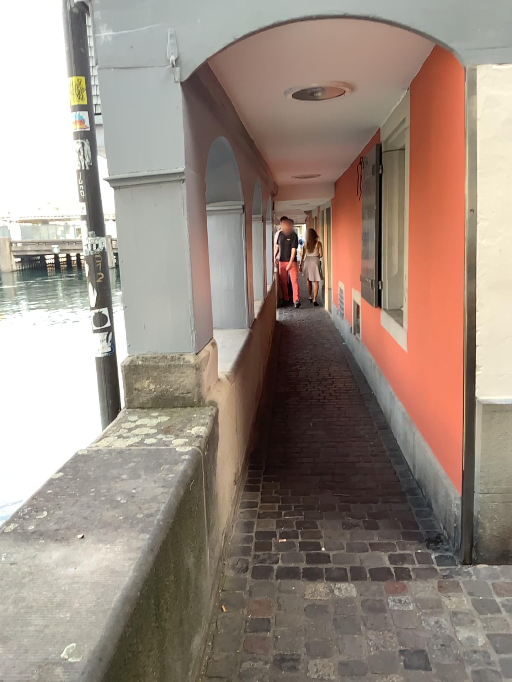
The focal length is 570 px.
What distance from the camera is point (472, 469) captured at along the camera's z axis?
2.32m

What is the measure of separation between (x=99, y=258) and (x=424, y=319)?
64.6 inches

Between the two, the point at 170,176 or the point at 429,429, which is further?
the point at 429,429

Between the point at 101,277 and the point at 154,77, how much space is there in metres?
0.84

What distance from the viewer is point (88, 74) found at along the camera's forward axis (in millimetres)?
2357

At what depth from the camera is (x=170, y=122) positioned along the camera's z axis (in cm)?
225

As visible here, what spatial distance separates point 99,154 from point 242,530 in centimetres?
180

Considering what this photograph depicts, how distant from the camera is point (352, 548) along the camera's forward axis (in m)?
2.52

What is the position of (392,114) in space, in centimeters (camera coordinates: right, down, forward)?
(86, -144, 365)

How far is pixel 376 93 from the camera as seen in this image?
10.7 feet

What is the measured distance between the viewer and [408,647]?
1917 mm

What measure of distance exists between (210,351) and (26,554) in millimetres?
1491

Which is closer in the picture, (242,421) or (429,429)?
(429,429)

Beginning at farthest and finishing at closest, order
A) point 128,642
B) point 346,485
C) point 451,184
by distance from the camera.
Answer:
point 346,485, point 451,184, point 128,642

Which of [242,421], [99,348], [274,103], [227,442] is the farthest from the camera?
[242,421]

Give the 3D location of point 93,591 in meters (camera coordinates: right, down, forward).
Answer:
(-0.33, 0.52, 1.16)

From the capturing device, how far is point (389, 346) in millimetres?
4207

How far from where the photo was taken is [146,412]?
92.7 inches

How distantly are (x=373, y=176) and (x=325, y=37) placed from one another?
2299mm

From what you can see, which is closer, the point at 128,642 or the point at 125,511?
the point at 128,642

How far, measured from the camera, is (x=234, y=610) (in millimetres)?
2137

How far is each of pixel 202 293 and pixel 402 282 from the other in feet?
6.21

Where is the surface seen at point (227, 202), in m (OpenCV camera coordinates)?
(-0.22, -0.98, 4.09)
